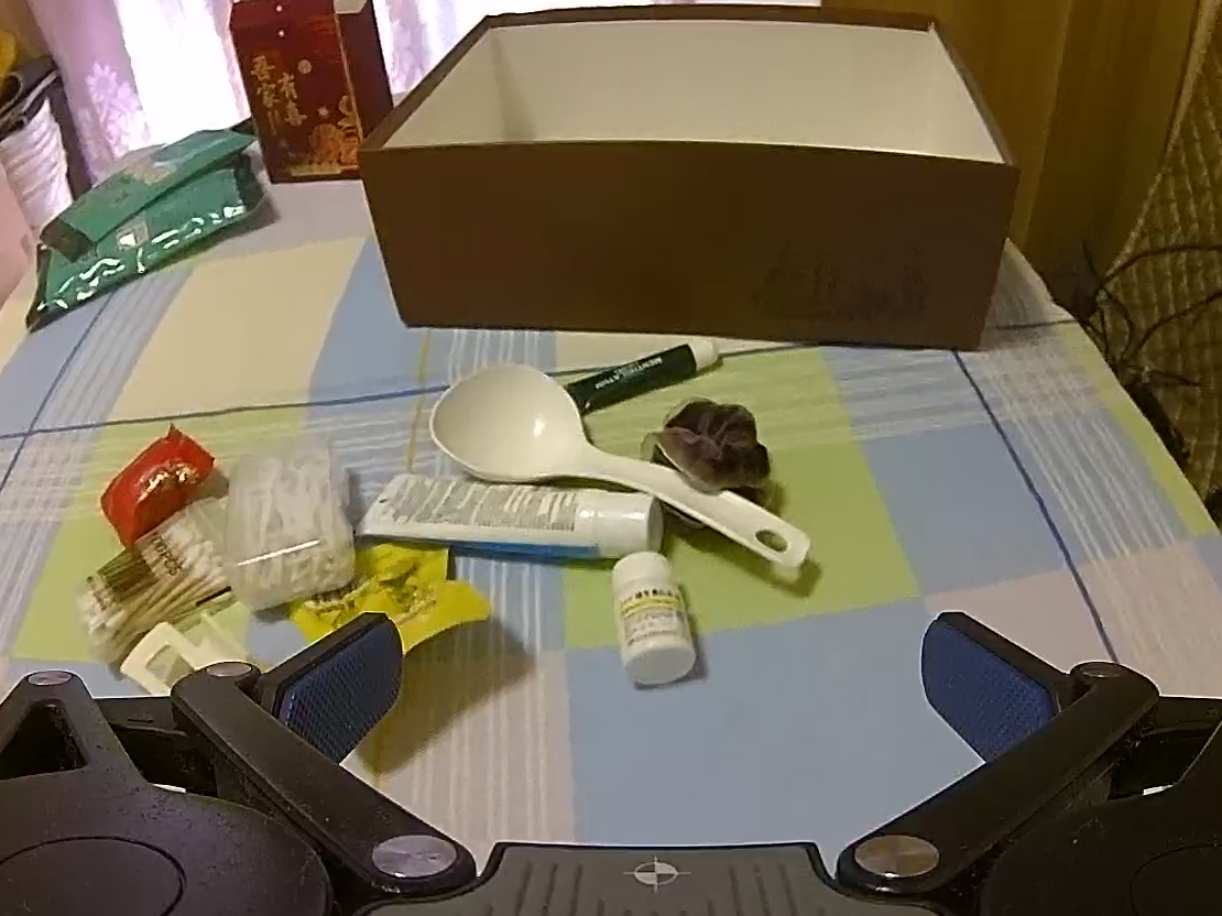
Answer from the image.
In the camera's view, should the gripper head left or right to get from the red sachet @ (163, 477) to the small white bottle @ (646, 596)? Right
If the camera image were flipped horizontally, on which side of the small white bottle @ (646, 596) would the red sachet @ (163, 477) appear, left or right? Right
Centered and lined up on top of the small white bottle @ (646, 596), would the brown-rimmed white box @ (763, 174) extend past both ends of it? Yes
